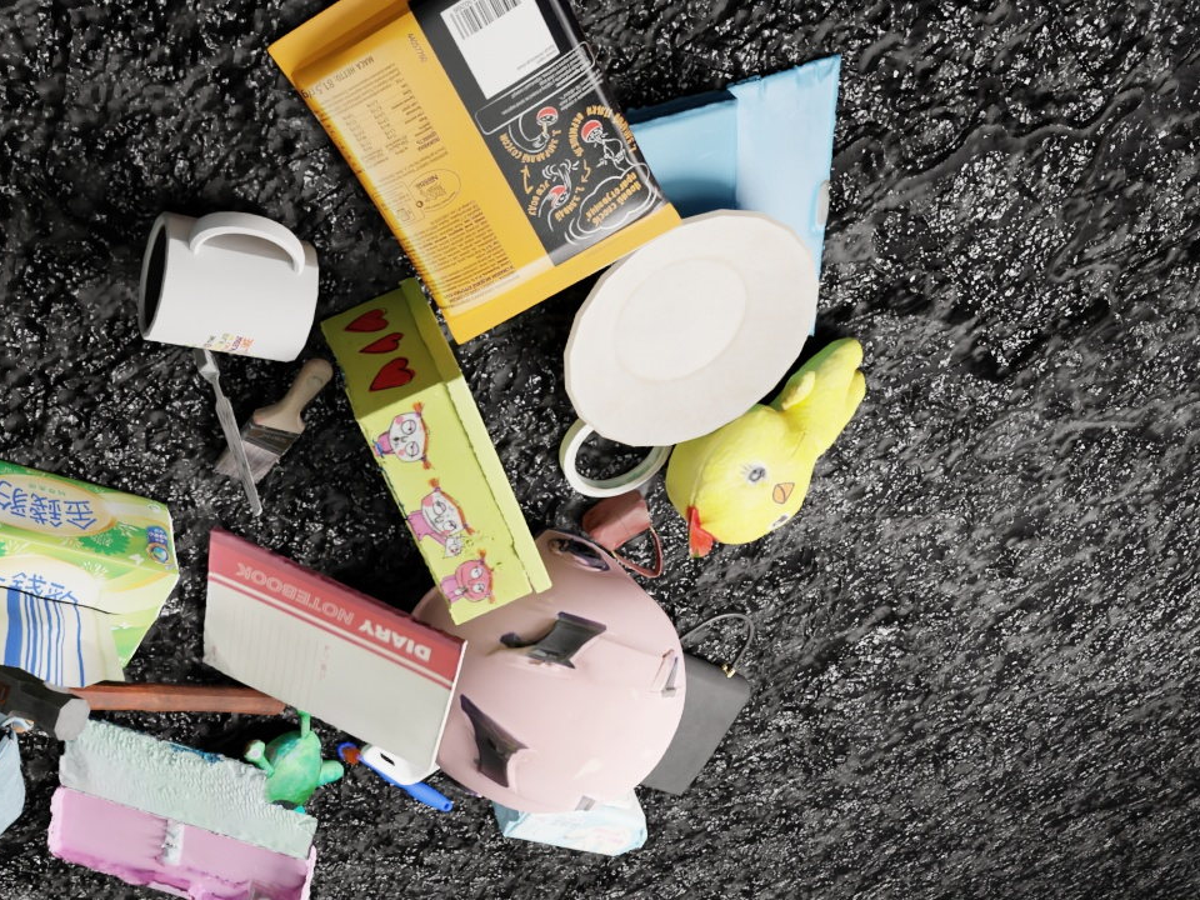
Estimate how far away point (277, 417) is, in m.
0.767
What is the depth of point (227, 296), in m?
0.642
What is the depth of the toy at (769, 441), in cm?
90.7
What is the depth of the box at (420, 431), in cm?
79.3
